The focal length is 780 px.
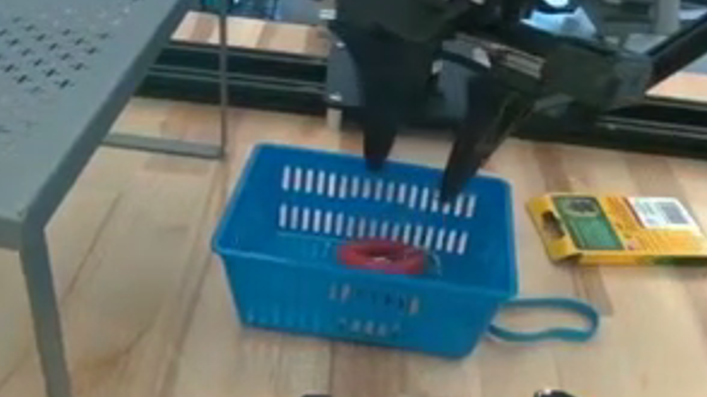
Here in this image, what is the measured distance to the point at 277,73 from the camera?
0.668m

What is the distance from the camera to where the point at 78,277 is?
17.42 inches

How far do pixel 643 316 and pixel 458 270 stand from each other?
11.6 centimetres

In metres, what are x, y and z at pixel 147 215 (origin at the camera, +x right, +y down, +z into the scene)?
(-0.131, 0.012, 0.503)

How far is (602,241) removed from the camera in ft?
1.670

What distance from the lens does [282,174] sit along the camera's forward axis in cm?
47.9

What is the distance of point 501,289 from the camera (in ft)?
1.263

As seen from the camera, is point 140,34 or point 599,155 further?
point 599,155

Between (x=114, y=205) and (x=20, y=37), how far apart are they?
0.619ft

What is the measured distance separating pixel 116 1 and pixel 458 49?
0.161m

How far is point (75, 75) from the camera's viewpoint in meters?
0.308

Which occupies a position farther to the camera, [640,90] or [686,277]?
[686,277]

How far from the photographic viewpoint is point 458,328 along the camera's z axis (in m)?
0.396

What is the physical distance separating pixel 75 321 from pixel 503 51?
258mm

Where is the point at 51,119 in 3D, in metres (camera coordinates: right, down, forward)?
(-0.104, -0.027, 0.277)

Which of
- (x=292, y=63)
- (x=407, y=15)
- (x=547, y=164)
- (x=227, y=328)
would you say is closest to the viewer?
(x=407, y=15)

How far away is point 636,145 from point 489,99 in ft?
1.073

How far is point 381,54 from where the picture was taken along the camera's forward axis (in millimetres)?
395

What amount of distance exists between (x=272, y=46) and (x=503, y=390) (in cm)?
44.8

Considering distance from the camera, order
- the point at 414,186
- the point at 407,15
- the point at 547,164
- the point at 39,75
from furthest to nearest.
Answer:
the point at 547,164, the point at 414,186, the point at 407,15, the point at 39,75

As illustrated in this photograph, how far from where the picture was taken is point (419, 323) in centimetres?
39.8

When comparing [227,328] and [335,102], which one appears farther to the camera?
[335,102]

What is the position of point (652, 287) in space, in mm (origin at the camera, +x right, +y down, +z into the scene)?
(191, 57, 489)
